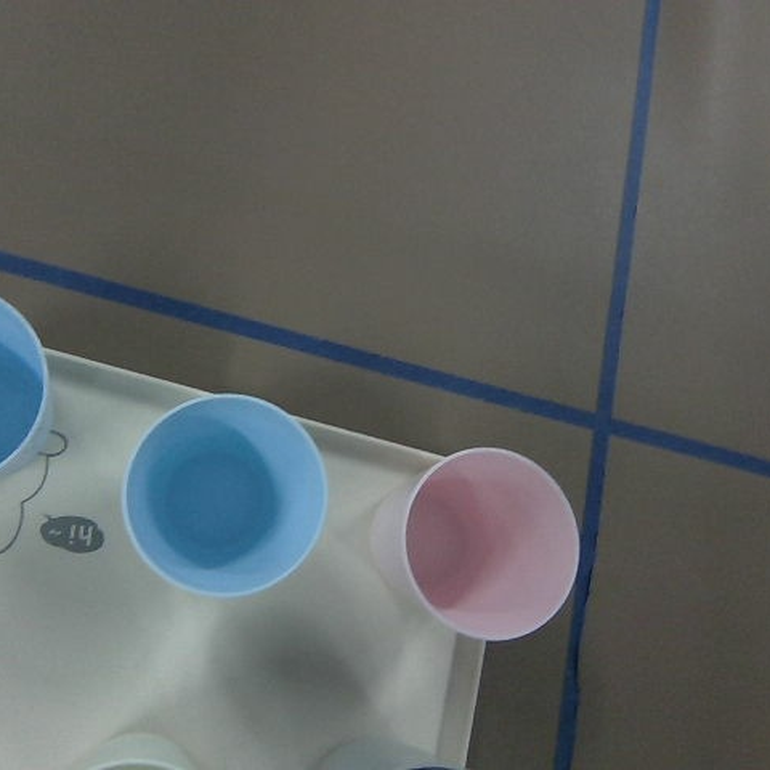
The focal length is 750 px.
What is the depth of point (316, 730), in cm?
35.0
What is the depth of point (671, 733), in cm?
39.1
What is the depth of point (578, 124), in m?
0.453
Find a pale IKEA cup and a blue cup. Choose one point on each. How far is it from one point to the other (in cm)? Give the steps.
Pale IKEA cup: pixel (477, 538), depth ≈ 37.1 cm
Blue cup: pixel (223, 490), depth ≈ 35.8 cm
Offset across the image ≈ 12.7 cm
Depth offset = 37.1 − 35.8 = 1.3 cm
Distance = √(offset across the image² + depth offset²) = √(12.7² + 1.3²) = 12.8 cm
